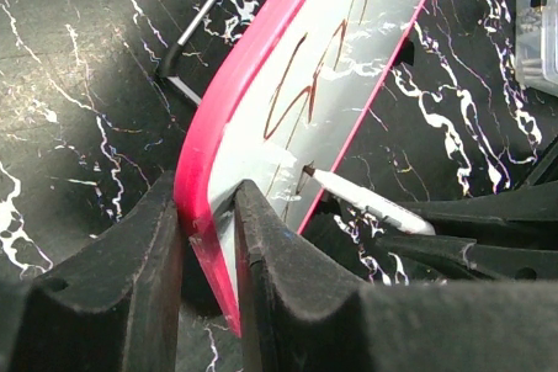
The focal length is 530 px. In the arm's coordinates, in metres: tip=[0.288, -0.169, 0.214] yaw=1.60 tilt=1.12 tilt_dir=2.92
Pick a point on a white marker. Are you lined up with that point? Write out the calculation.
White marker: pixel (372, 202)
Spot straight below the gripper: (65, 202)
Gap right in the picture ≈ 0.116 m
Gap up in the picture ≈ -0.001 m
Picture right, in the arm's axes = (cos(yaw), sin(yaw)) = (cos(1.60), sin(1.60)) = (-0.029, 1.000)
Picture up, in the arm's axes = (-sin(yaw), cos(yaw)) = (-1.000, -0.029)
Move = gap right · picture right + gap up · picture up = 0.116 · (-0.029, 1.000) + (-0.001) · (-1.000, -0.029) = (-0.002, 0.116) m
Target = tip + move = (0.288, -0.169) + (-0.002, 0.116) = (0.286, -0.053) m
Distance to move = √((-0.002)² + 0.116²) = 0.116 m
Lined up (within 0.02 m)? 0.116 ≥ 0.02, so no
